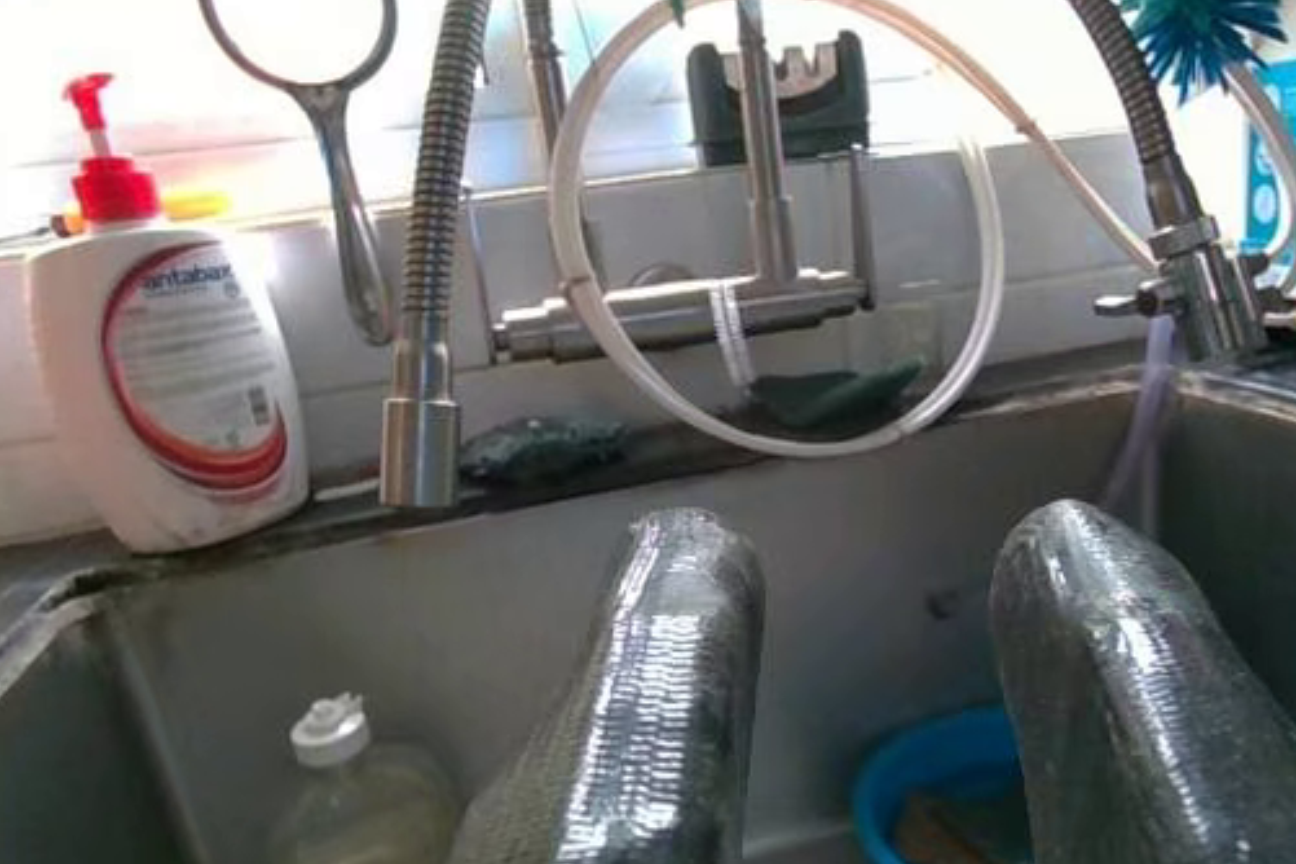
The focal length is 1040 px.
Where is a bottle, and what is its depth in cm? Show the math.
Pixel: (156, 332)
Edges: (87, 79), (212, 541)
Apparent size = sqrt((212 - 87)^2 + (541 - 79)^2) = 479 px
True size ≈ 18.6 cm
Depth = focal length * true size / apparent size = 1040 * 18.6 / 479 = 40.4 cm
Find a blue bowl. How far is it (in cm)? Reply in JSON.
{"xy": [961, 751], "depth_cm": 54.9}
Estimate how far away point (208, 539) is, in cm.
43.3
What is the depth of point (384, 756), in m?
0.432
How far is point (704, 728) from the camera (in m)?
0.067
